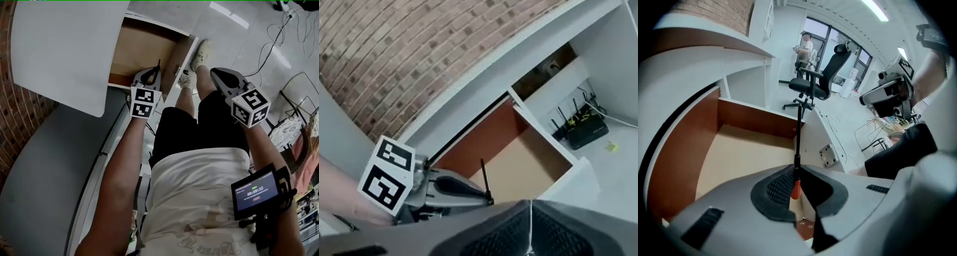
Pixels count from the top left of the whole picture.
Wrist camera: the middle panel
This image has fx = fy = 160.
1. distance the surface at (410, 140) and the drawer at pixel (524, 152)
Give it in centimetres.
As the crow flies, the surface at (410, 140) to the drawer at pixel (524, 152) is 30.6 centimeters.
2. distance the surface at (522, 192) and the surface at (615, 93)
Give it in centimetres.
As the crow flies, the surface at (522, 192) to the surface at (615, 93) is 79.8 centimeters.
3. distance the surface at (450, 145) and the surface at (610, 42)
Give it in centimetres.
As the crow flies, the surface at (450, 145) to the surface at (610, 42) is 76.5 centimeters.
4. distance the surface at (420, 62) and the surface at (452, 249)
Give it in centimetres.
As the crow flies, the surface at (420, 62) to the surface at (452, 249) is 95.5 centimeters.
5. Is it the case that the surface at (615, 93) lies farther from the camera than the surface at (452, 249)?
yes
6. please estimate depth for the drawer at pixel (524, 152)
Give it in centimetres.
In camera coordinates, the drawer at pixel (524, 152) has a depth of 45.7 centimeters.
